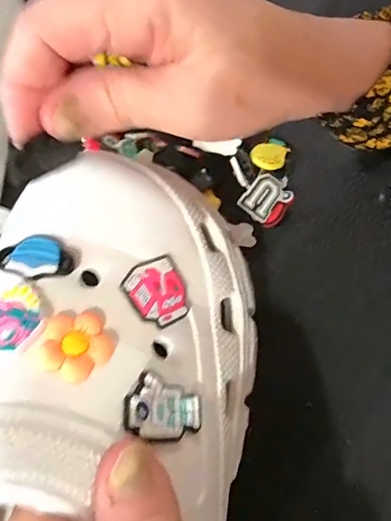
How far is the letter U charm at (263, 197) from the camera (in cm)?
26.9
